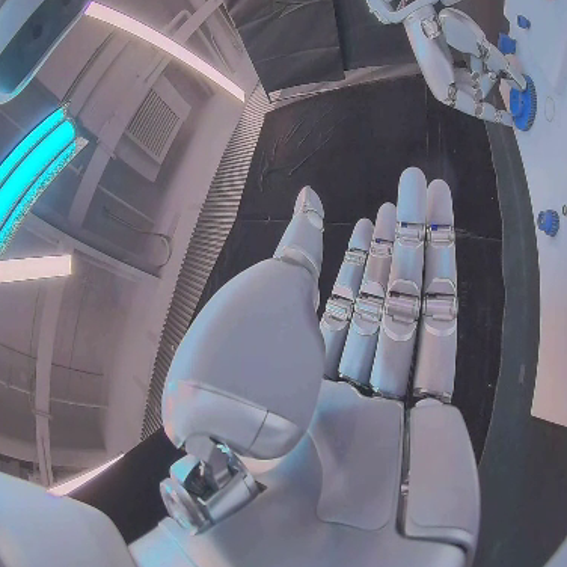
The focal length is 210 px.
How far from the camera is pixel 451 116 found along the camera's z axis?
60.4 cm

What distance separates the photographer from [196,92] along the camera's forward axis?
182.1 cm

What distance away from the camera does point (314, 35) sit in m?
0.851

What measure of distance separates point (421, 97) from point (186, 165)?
2.037m

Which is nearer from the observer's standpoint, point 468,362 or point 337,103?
point 468,362

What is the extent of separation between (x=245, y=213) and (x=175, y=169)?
1213 mm

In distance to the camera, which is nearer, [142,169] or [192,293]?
[192,293]

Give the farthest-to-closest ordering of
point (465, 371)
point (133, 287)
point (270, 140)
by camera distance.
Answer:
point (133, 287) > point (270, 140) > point (465, 371)

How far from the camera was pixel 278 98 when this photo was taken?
1.401 m

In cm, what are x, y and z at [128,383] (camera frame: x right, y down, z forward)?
(-130.6, 70.1, 138.9)

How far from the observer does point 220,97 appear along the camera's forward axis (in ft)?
6.265

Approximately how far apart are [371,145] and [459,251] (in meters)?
0.576

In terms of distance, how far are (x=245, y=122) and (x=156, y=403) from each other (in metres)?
1.942

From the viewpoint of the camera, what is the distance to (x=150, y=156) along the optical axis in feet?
5.410

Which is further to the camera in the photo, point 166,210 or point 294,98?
point 166,210

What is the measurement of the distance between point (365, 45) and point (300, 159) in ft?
2.580

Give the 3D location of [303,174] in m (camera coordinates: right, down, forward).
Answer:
(0.107, -0.473, 1.032)

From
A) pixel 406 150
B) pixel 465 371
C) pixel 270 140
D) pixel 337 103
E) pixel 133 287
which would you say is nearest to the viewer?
pixel 465 371

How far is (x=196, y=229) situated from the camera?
149.9 centimetres

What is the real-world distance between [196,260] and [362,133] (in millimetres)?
1240

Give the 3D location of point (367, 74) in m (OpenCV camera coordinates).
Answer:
(0.535, -1.081, 0.972)

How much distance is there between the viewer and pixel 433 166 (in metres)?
0.636

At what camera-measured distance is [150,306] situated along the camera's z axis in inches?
60.67
